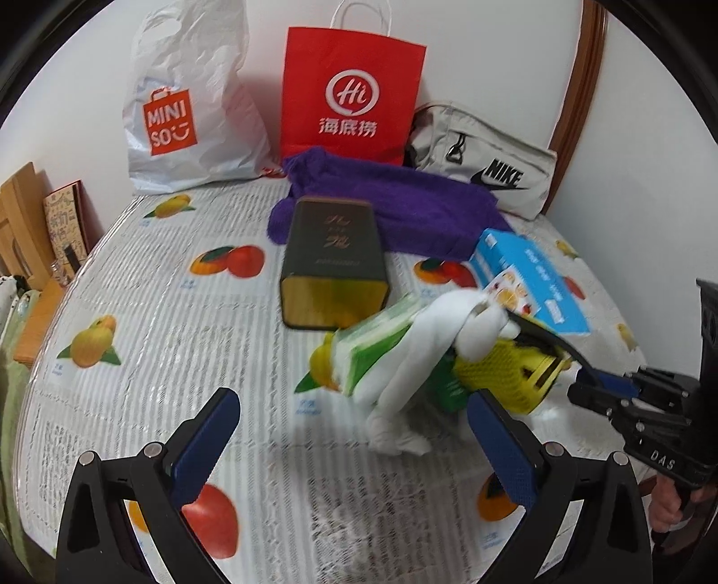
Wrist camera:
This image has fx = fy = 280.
viewer distance to the fruit-print cloth at (x=157, y=324):
20.5 cm.
depth reading for point (x=254, y=207):
34.5 cm.
the pouch at (x=507, y=373) observed depth:
13.7 cm.
the white cloth at (x=426, y=341) z distance from camera:
14.5 cm.
distance camera to the green tissue pack at (x=372, y=341):
16.6 cm.
which nearer the strap at (x=547, y=337) or point (x=517, y=173):
The strap at (x=547, y=337).
camera depth of point (x=308, y=431):
17.4 cm.
